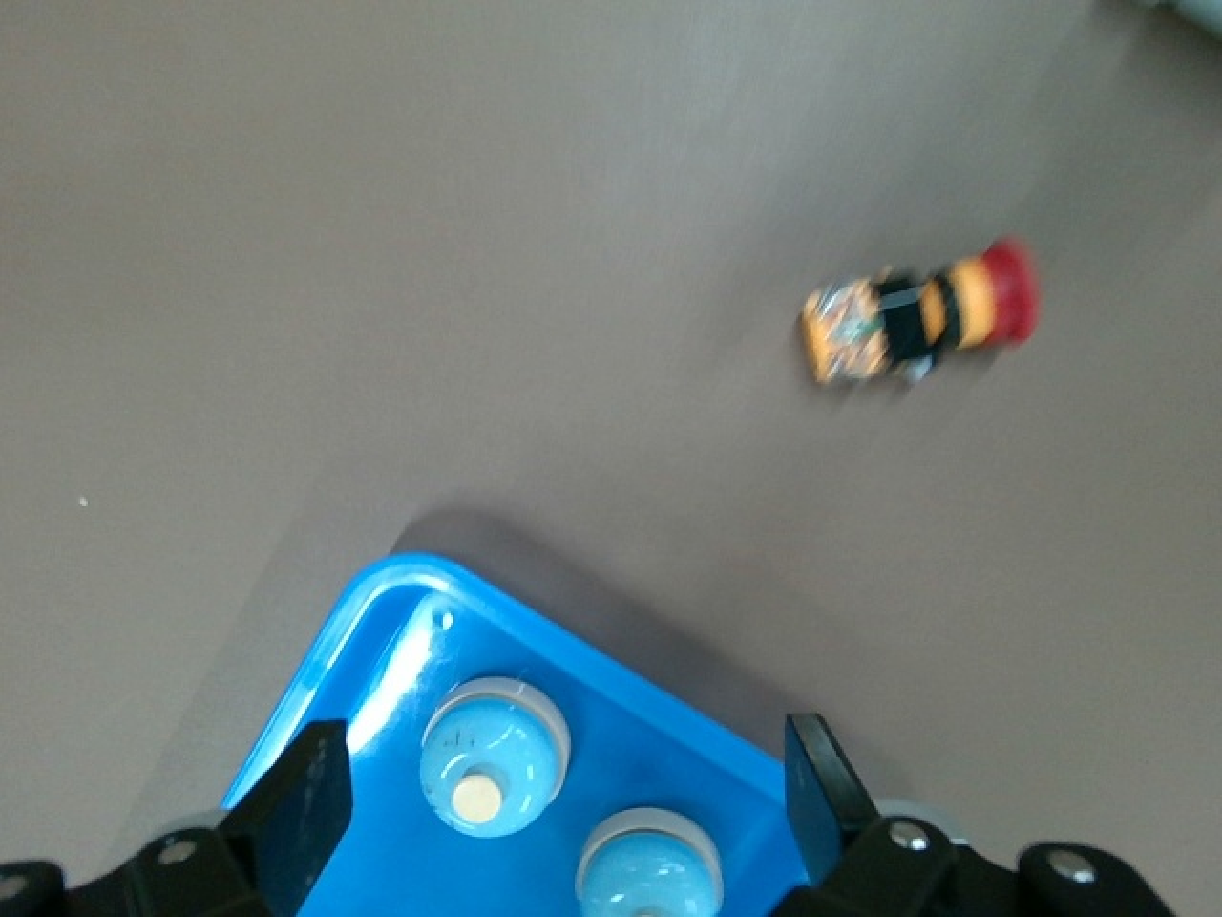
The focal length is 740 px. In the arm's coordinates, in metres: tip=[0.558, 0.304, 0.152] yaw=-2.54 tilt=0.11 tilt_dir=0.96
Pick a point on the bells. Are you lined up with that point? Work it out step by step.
Bells: pixel (491, 749)
Going straight down, the gripper lands at: (623, 545)
Gap right in the image ≈ -0.049 m
Gap up in the image ≈ -0.072 m
Image right, in the arm's axes = (cos(yaw), sin(yaw)) = (cos(-2.54), sin(-2.54)) = (-0.824, -0.566)
Image up, in the arm's axes = (-sin(yaw), cos(yaw)) = (0.566, -0.824)
Move = gap right · image right + gap up · image up = -0.049 · (-0.824, -0.566) + (-0.072) · (0.566, -0.824) = (0.000, 0.087) m
Target = tip + move = (0.558, 0.304) + (0.000, 0.087) = (0.558, 0.391) m
Length of the move = √(0.000² + 0.087²) = 0.087 m
Lined up (within 0.02 m)? 0.087 ≥ 0.02, so no
